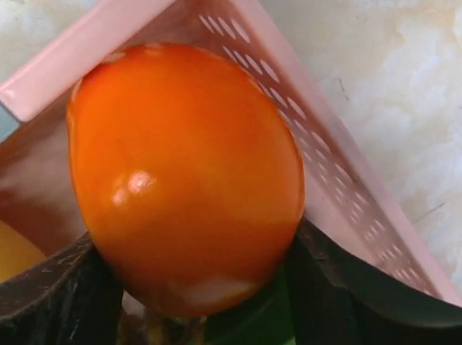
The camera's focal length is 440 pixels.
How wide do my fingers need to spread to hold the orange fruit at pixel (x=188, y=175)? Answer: That'd be about 5.9 centimeters.
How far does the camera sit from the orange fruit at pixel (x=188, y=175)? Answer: The camera is 10.4 centimeters from the orange fruit at pixel (x=188, y=175).
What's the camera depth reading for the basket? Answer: Depth: 11.3 centimeters.
